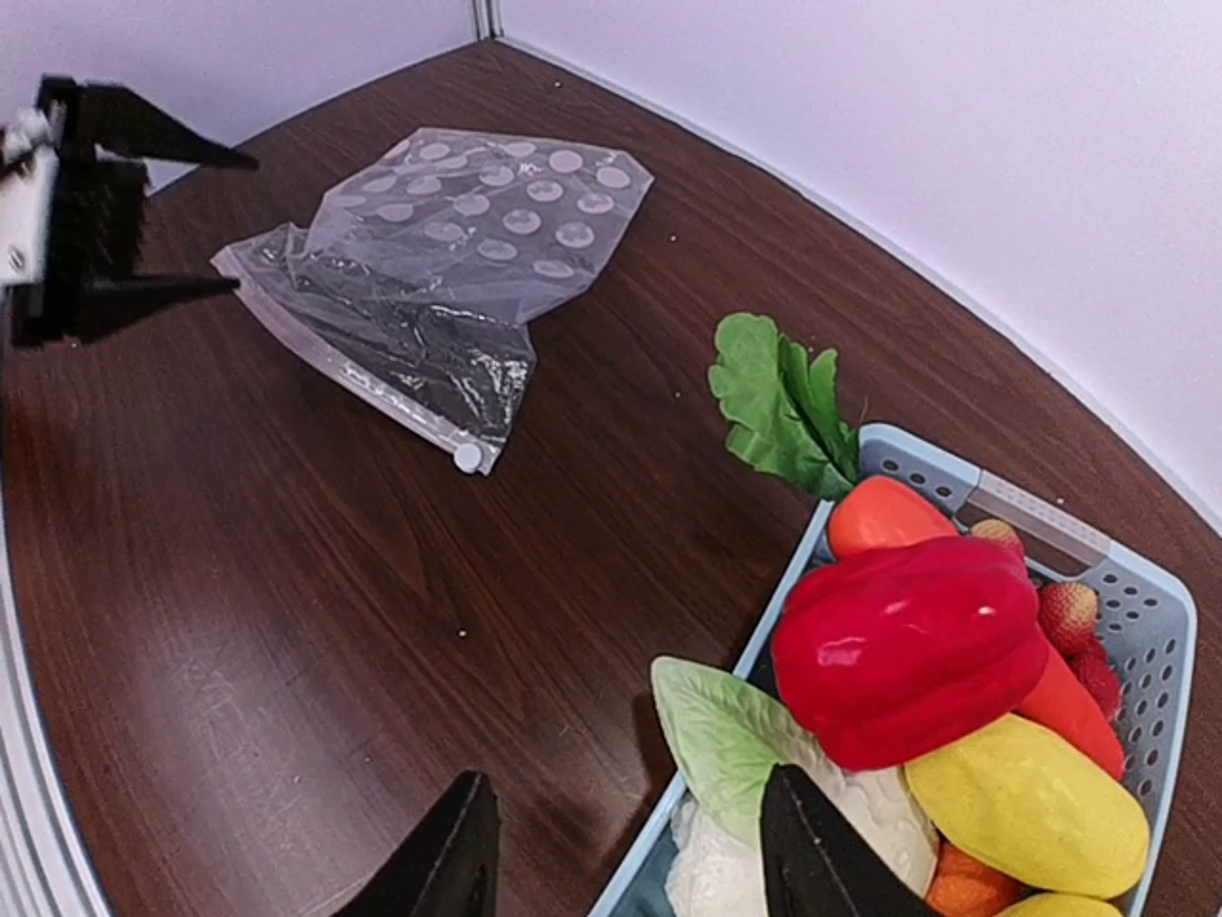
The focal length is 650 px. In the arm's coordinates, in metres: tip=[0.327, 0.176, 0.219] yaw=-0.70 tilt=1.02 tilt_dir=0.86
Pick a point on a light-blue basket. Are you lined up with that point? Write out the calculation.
Light-blue basket: pixel (1148, 629)
Spot straight below the gripper: (621, 830)
Error right in the image ≈ 0.273 m
Error up in the image ≈ 0.058 m
Image right, in the arm's axes = (cos(yaw), sin(yaw)) = (cos(-0.70), sin(-0.70)) = (0.765, -0.644)
Image up, in the arm's axes = (-sin(yaw), cos(yaw)) = (0.644, 0.765)
Move = error right · image right + error up · image up = 0.273 · (0.765, -0.644) + 0.058 · (0.644, 0.765) = (0.246, -0.131) m
Goal = tip + move = (0.327, 0.176) + (0.246, -0.131) = (0.573, 0.045) m
Length of the move = √(0.246² + (-0.131)²) = 0.279 m
Lined up (within 0.02 m)? 0.279 ≥ 0.02, so no
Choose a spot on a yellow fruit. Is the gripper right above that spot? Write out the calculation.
Yellow fruit: pixel (1012, 793)
Spot straight below the gripper: (621, 830)
Error right in the image ≈ 0.134 m
Error up in the image ≈ -0.006 m (measured in the arm's xy plane; from this camera angle, the point appears above the landing spot)
Image right, in the arm's axes = (cos(yaw), sin(yaw)) = (cos(-0.70), sin(-0.70)) = (0.765, -0.644)
Image up, in the arm's axes = (-sin(yaw), cos(yaw)) = (0.644, 0.765)
Move = error right · image right + error up · image up = 0.134 · (0.765, -0.644) + (-0.006) · (0.644, 0.765) = (0.099, -0.091) m
Goal = tip + move = (0.327, 0.176) + (0.099, -0.091) = (0.426, 0.085) m
Length of the move = √(0.099² + (-0.091)²) = 0.134 m
Lined up (within 0.02 m)? 0.134 ≥ 0.02, so no
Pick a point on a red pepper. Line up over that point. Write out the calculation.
Red pepper: pixel (913, 644)
Spot straight below the gripper: (621, 830)
Error right in the image ≈ 0.087 m
Error up in the image ≈ 0.044 m
Image right, in the arm's axes = (cos(yaw), sin(yaw)) = (cos(-0.70), sin(-0.70)) = (0.765, -0.644)
Image up, in the arm's axes = (-sin(yaw), cos(yaw)) = (0.644, 0.765)
Move = error right · image right + error up · image up = 0.087 · (0.765, -0.644) + 0.044 · (0.644, 0.765) = (0.095, -0.022) m
Goal = tip + move = (0.327, 0.176) + (0.095, -0.022) = (0.422, 0.154) m
Length of the move = √(0.095² + (-0.022)²) = 0.098 m
Lined up already (within 0.02 m)? 0.098 ≥ 0.02, so no
